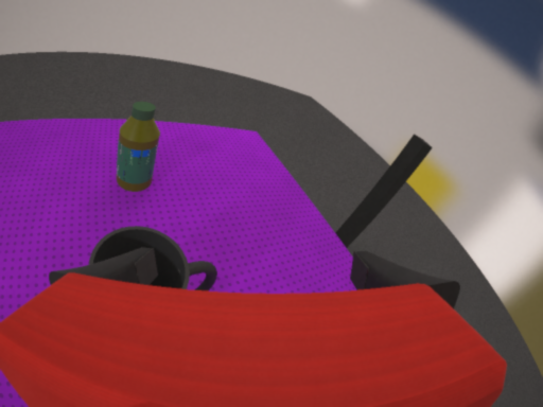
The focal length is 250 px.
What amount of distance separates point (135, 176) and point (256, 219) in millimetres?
193

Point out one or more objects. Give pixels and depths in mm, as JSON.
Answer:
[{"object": "bottle", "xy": [137, 148], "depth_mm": 272}]

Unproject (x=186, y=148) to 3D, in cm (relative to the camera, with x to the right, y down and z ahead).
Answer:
(-16.3, -10.4, 44.4)

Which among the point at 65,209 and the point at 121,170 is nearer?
the point at 65,209

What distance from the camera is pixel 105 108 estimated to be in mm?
1820

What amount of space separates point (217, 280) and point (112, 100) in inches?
100.21

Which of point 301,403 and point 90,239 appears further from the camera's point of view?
point 90,239

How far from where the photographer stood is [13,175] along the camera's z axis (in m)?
0.217

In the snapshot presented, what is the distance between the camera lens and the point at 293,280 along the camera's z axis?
0.328m

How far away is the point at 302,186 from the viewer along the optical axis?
88.40 inches

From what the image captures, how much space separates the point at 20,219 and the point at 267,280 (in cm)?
33.6

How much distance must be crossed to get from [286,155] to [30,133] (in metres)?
2.409

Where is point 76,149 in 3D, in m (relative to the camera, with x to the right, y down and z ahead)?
(-0.322, -0.088, 0.313)

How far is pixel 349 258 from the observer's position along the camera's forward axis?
0.415m

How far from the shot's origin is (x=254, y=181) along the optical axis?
460 millimetres

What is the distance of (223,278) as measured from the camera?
28.4 cm

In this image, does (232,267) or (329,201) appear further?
(329,201)

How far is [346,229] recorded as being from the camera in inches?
63.37
